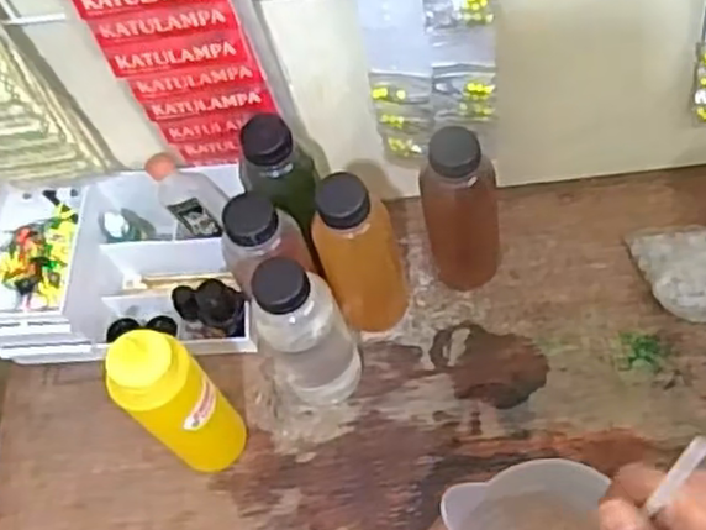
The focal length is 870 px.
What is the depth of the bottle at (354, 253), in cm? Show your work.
Edges: (331, 172), (384, 333)
Real span: about 13.9 cm
Span in the image = sqrt((384 - 331)^2 + (333 - 172)^2) = 169 px
Depth = focal length * real span / span in the image = 870 * 13.9 / 169 = 71.6 cm
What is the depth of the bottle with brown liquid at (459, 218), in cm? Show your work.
Edges: (452, 125), (467, 291)
Real span: about 14.3 cm
Span in the image = sqrt((467 - 452)^2 + (291 - 125)^2) = 167 px
Depth = focal length * real span / span in the image = 870 * 14.3 / 167 = 74.5 cm
